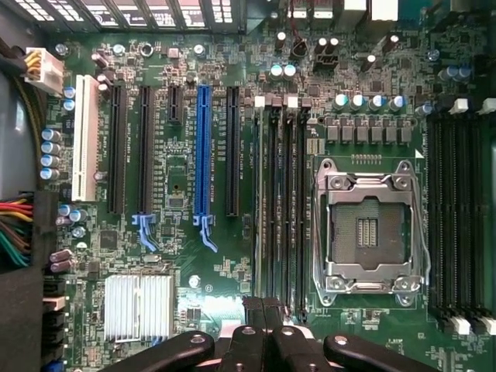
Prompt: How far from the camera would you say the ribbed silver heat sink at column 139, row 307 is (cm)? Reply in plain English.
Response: The distance from the camera to the ribbed silver heat sink at column 139, row 307 is 20.5 centimeters.

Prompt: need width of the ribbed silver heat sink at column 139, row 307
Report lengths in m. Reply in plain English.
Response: The ribbed silver heat sink at column 139, row 307 is approximately 0.045 meters in width.

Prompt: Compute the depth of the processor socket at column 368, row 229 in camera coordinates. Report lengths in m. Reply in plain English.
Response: From where the picture was taken, the processor socket at column 368, row 229 is about 0.215 meters away.

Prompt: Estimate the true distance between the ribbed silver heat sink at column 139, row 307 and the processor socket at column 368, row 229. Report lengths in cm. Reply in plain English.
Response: Measured in 3D, the distance from the ribbed silver heat sink at column 139, row 307 to the processor socket at column 368, row 229 is 16.7 centimeters.

